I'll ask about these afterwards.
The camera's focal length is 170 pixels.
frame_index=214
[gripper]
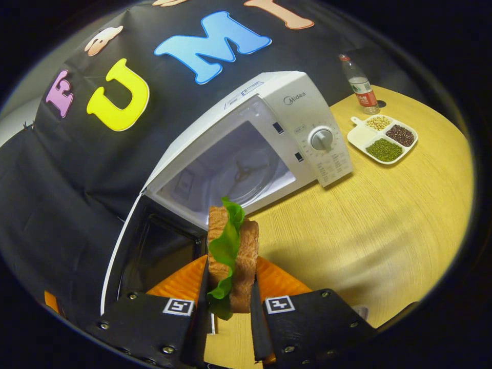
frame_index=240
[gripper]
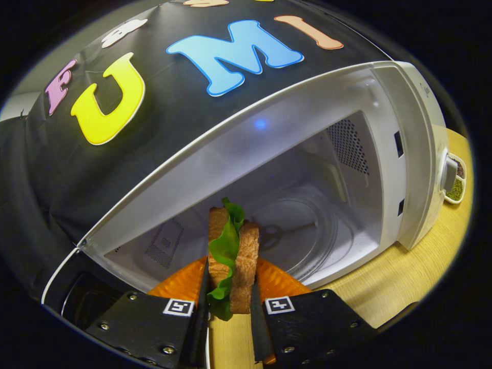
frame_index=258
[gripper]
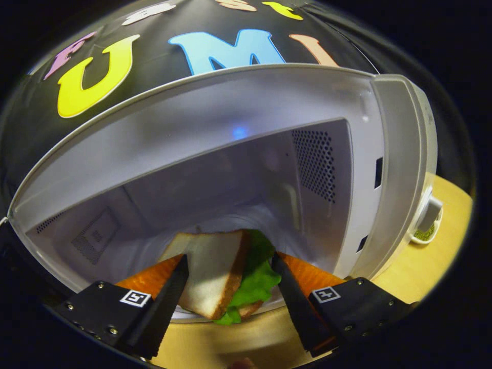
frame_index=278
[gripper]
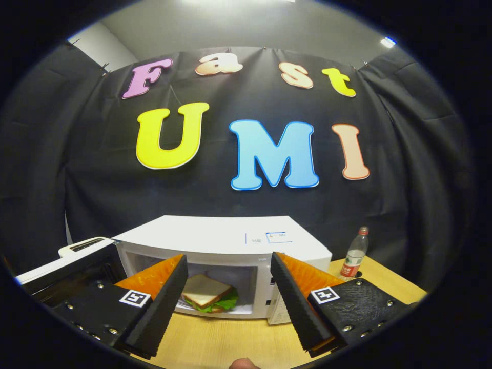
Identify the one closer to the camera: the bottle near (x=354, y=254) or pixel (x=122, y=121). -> That's the bottle near (x=354, y=254).
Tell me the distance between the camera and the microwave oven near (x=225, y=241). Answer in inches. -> Close to 11.1 inches.
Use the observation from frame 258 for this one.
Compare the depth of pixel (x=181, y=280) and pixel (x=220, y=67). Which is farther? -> My answer is pixel (x=220, y=67).
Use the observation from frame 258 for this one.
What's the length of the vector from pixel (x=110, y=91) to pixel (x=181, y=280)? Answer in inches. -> I'd say 18.3 inches.
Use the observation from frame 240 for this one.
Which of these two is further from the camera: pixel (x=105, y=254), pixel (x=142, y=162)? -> Pixel (x=142, y=162) is deeper.
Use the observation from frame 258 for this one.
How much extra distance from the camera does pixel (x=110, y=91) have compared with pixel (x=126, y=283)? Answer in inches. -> 6.5 inches behind.
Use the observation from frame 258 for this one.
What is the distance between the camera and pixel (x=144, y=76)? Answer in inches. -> 10.7 inches, roughly.
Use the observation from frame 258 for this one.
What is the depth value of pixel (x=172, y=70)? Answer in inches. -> Approximately 11.5 inches.
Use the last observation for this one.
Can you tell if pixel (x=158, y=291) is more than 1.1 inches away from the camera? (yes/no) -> yes
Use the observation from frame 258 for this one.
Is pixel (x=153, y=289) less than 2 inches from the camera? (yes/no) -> no
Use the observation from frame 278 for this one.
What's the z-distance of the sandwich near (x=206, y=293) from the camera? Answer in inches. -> The depth is 11.0 inches.
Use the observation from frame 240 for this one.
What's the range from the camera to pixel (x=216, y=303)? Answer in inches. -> The depth is 3.2 inches.
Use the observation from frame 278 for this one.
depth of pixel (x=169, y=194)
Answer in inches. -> Estimated at 22.6 inches.
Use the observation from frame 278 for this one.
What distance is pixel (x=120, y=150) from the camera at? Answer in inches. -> Approximately 22.3 inches.
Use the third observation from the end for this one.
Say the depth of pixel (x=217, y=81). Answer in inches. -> Depth: 13.6 inches.
